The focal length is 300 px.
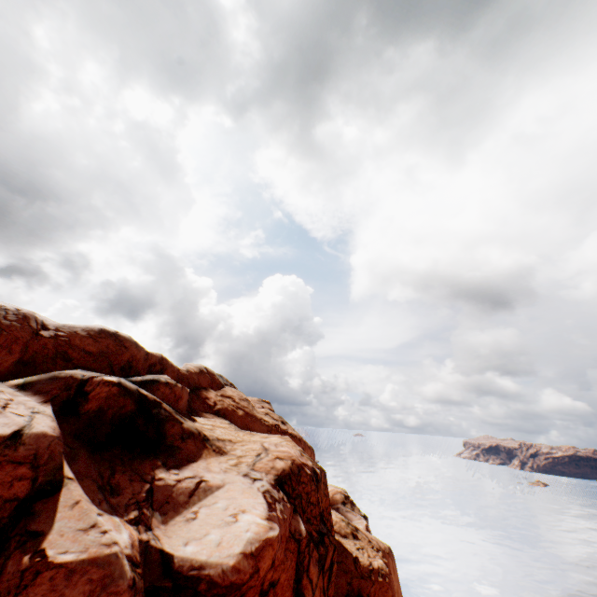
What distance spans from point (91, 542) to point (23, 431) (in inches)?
220

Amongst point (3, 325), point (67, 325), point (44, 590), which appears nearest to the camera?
point (44, 590)

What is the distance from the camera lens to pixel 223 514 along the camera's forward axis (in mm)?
14586

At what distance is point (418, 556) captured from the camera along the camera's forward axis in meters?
61.4

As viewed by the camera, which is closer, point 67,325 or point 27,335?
point 27,335

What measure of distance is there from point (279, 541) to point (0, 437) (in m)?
12.5

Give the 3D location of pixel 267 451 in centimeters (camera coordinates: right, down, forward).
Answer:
(-228, 1114, 2180)

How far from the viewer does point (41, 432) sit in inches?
510

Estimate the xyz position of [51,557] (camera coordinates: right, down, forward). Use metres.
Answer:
(-8.04, 8.43, 9.73)

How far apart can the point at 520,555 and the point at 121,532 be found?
8857 cm

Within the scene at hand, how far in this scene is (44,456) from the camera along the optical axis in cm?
1234

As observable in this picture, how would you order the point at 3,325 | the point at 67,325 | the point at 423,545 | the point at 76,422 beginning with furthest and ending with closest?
the point at 423,545 > the point at 67,325 > the point at 3,325 > the point at 76,422

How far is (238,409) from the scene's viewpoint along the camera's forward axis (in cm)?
3322

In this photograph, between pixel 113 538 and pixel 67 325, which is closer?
pixel 113 538

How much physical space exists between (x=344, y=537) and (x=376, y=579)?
4118 millimetres

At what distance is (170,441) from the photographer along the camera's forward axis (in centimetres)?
1884

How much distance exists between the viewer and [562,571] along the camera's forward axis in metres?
58.2

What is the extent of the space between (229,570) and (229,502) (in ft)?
12.6

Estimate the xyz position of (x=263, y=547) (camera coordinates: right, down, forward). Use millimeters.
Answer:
(-1521, 10807, 12977)

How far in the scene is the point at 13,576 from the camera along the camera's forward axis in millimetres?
9281

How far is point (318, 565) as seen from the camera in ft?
54.1

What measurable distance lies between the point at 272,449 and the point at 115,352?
47.3 feet

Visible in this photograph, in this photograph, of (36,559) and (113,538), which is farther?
(113,538)
